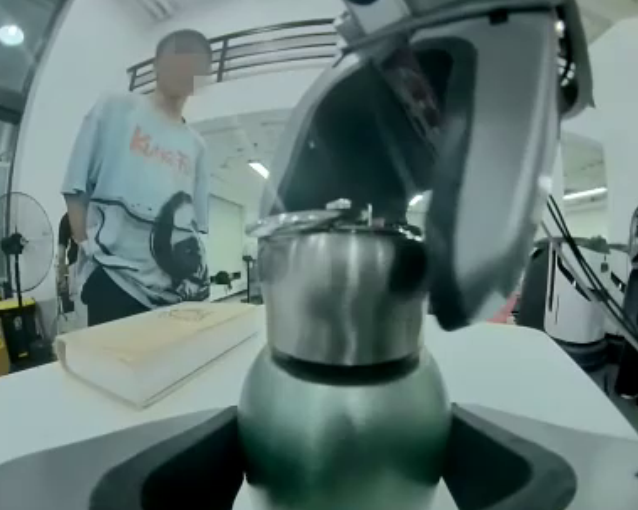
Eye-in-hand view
closest to lens, the point at (312, 467) or the point at (191, 191) = point at (312, 467)
the point at (388, 393) range from camera (cm) = 6.4
the point at (116, 140) or the point at (248, 396) nearer camera = point at (248, 396)
lens-to-point at (399, 345) distance (cm) = 7.0
distance from the point at (248, 396) to the point at (116, 140) (cm) = 76.1
straight-line distance the point at (388, 393) to the point at (399, 345) (cm) = 1.4
distance camera to the point at (371, 386) (cm) = 6.4
spatial distance the point at (371, 386) to the point at (312, 467) (cm) = 3.1
